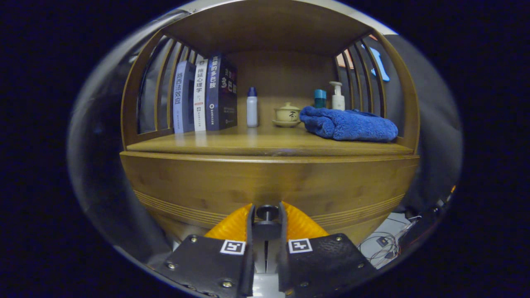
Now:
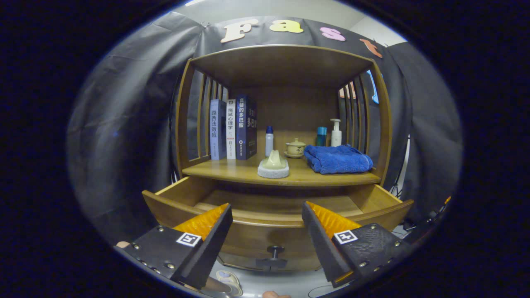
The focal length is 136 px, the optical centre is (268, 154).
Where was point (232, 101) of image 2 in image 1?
[204, 61]
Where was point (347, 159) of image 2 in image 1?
[370, 119]
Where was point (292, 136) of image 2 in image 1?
[282, 102]
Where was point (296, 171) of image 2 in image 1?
[294, 137]
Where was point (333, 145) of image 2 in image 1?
[336, 112]
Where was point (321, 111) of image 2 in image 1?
[316, 78]
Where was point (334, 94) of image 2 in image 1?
[331, 61]
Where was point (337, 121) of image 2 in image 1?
[338, 84]
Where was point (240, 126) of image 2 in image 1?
[211, 86]
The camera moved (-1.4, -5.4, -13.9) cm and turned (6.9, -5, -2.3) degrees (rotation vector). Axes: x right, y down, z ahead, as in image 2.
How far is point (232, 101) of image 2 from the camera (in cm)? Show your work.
Same point in image 1: (204, 61)
Lens distortion: too large to triangulate
Depth ≈ 45.3 cm
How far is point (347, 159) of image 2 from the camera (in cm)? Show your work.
Same point in image 1: (370, 119)
Lens distortion: too large to triangulate
Depth ≈ 30.1 cm
